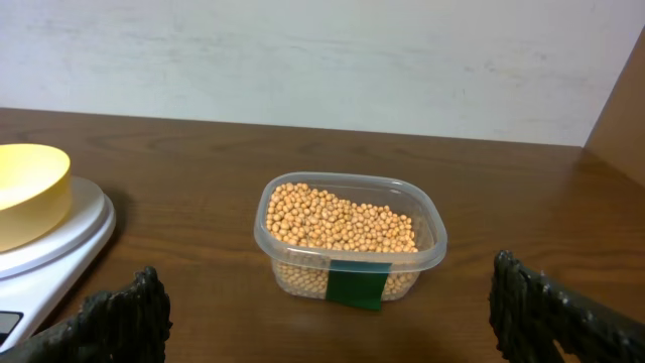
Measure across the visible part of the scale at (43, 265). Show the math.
Actual size ~ 5.0 cm
Edges: (21, 246), (70, 286)
Size in the image = sqrt((70 - 21)**2 + (286 - 246)**2) = 63 px
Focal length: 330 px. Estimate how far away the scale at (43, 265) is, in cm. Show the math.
Depth = focal length * actual size / size in the image = 330 * 5.0 / 63 = 26.2 cm
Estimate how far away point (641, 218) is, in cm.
45.0
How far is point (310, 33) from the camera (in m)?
0.525
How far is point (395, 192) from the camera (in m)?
0.330
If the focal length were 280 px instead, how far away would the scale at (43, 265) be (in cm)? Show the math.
Depth = focal length * actual size / size in the image = 280 * 5.0 / 63 = 22.2 cm
